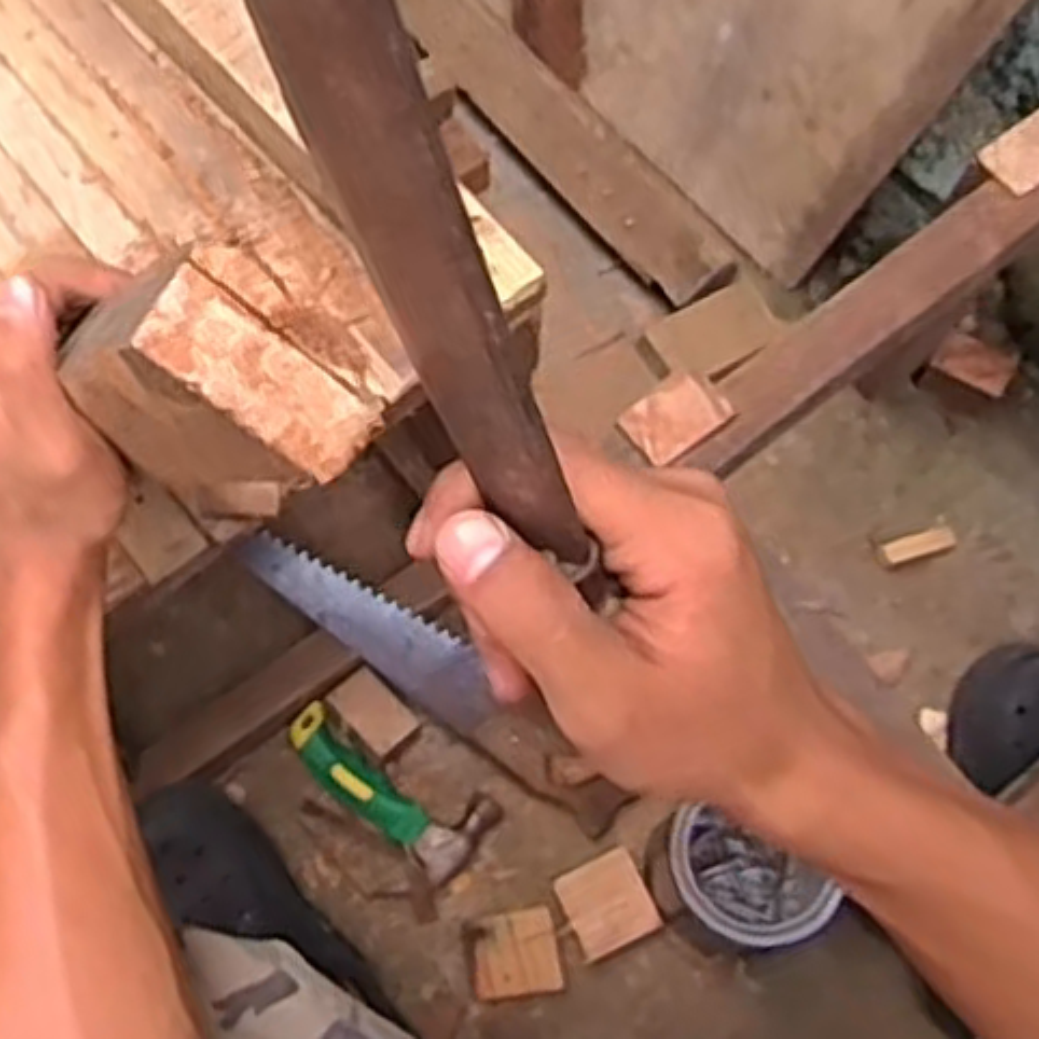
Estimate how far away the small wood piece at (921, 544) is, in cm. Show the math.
Endpoints: (879, 559), (956, 534)
Real size ≈ 6.1 cm
Size in pixels = √((956 - 879)² + (559 - 534)²) = 81 px
Focal length ≈ 1330 px
Distance = focal length × real size / size in pixels = 1330 × 6.1 / 81 = 100.2 cm
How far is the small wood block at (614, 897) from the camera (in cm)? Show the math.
Endpoints: (586, 862), (627, 946)
Real size ≈ 6.5 cm
Size in pixels = √((627 - 586)² + (946 - 862)²) = 93 px
Distance = focal length × real size / size in pixels = 1330 × 6.5 / 93 = 93.0 cm
